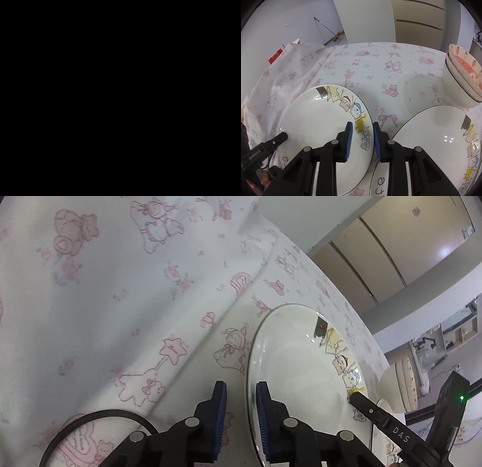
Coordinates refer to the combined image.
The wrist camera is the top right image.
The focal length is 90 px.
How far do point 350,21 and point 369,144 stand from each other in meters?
1.691

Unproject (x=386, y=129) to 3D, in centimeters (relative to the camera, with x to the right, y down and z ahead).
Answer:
(3.9, 4.3, 13.2)

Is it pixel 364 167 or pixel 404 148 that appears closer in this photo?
pixel 404 148

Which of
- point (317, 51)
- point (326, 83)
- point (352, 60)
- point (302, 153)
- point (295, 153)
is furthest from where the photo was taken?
point (317, 51)

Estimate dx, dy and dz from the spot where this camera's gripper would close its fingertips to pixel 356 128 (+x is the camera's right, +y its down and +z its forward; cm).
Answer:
(-0.7, 0.5, 0.5)

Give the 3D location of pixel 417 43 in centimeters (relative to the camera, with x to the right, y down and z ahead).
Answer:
(57.5, -58.4, 68.1)

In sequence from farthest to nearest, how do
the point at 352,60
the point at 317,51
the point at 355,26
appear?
the point at 355,26
the point at 317,51
the point at 352,60

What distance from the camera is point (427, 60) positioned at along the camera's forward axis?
0.193 metres

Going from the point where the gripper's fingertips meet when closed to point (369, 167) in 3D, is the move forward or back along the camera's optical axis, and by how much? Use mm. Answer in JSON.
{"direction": "back", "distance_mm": 25}

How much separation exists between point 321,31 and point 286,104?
2892mm

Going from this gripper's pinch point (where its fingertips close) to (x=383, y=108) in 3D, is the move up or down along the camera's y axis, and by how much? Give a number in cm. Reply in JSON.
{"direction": "up", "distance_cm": 2.3}

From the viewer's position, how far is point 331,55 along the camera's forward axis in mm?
302

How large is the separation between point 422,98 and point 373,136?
11.6cm

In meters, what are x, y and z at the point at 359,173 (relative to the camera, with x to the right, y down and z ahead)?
(-0.002, 0.093, 0.092)

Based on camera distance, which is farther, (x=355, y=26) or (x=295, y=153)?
(x=355, y=26)

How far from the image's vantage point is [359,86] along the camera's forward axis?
18.8 cm

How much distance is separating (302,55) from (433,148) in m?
0.424

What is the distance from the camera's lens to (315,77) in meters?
0.249

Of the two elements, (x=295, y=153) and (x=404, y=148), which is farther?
(x=295, y=153)

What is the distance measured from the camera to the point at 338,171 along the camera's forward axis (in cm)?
10.3

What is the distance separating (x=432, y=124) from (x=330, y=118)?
6.57 inches

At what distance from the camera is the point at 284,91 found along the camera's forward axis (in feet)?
0.674

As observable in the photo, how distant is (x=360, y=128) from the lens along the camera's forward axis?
129 millimetres

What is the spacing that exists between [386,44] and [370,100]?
233 millimetres

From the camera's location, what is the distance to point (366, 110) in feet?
0.402

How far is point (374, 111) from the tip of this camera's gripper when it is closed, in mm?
35

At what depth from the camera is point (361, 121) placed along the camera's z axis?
129 millimetres
